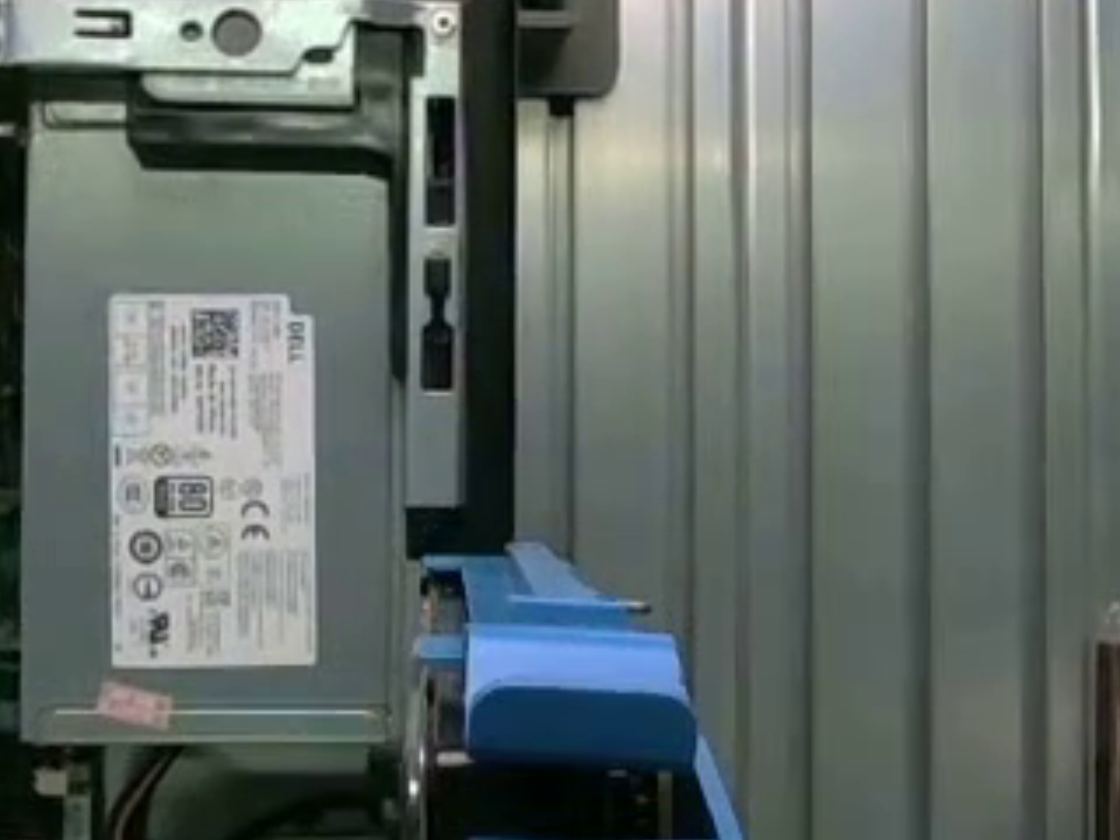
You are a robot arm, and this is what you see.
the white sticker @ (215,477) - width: 4.2 centimetres
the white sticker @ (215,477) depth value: 29.1 centimetres
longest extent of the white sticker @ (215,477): 7.8 centimetres
